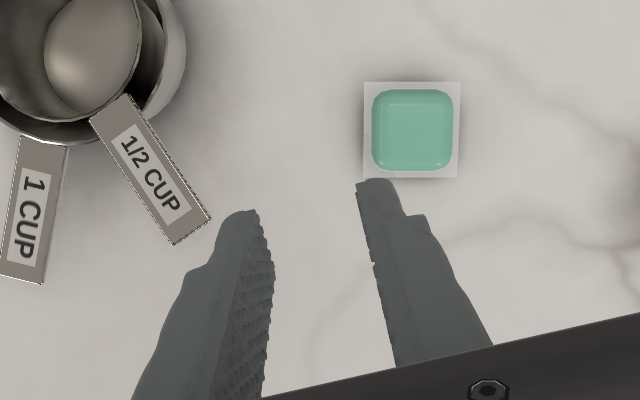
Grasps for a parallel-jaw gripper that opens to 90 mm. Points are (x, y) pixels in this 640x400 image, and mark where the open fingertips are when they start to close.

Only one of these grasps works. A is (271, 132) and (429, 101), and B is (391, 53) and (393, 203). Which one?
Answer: B

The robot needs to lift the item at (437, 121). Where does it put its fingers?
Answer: [[339, 130], [480, 129]]

